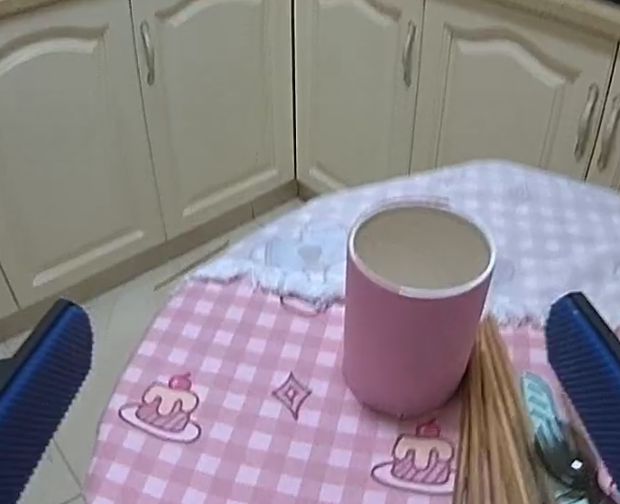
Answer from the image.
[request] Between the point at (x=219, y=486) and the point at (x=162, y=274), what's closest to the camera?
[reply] the point at (x=219, y=486)
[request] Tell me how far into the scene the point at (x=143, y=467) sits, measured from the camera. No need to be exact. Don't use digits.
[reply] thirty-one centimetres
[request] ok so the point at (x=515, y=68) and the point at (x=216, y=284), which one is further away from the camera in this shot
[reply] the point at (x=515, y=68)
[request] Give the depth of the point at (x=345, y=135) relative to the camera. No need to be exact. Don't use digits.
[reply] one hundred thirty-eight centimetres
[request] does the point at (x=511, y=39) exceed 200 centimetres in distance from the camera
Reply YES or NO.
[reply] NO
